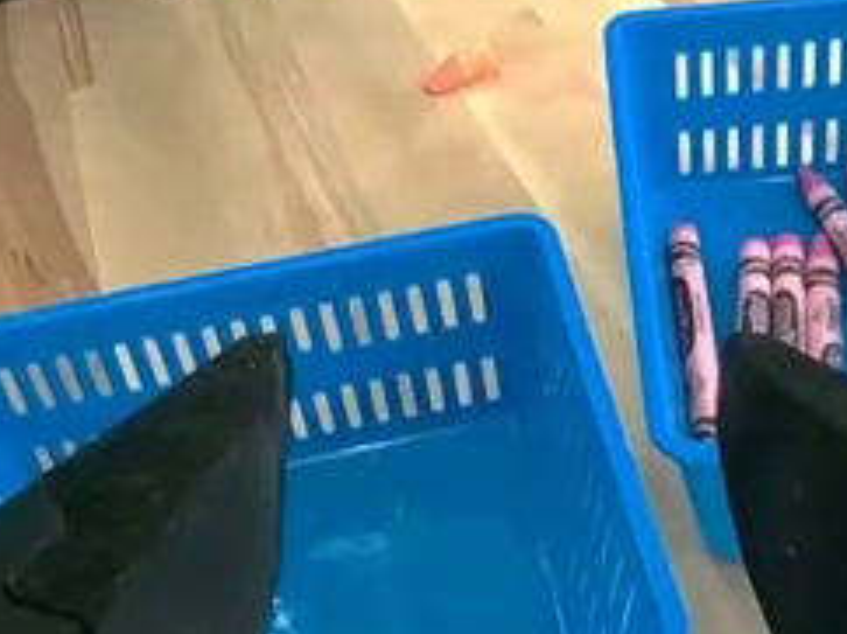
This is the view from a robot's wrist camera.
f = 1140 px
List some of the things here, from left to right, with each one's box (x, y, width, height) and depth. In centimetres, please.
- pink crayon: [738, 238, 36, 98], 31.1 cm
- pink crayon: [770, 235, 35, 115], 31.2 cm

